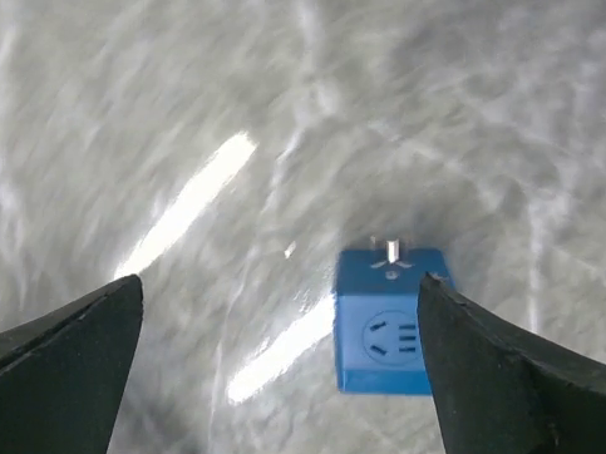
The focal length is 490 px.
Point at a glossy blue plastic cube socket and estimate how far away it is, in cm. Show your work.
Position in the image: (378, 346)
Endpoints: (390, 392), (393, 263)
Size in pixels = sqrt((393 - 390)^2 + (392 - 263)^2) = 129 px
True size ≈ 6.7 cm
Distance from the camera = focal length * true size / size in pixels = 490 * 6.7 / 129 = 25.4 cm
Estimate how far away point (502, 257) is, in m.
0.282
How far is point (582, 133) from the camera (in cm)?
25.5
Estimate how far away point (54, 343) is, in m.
0.099
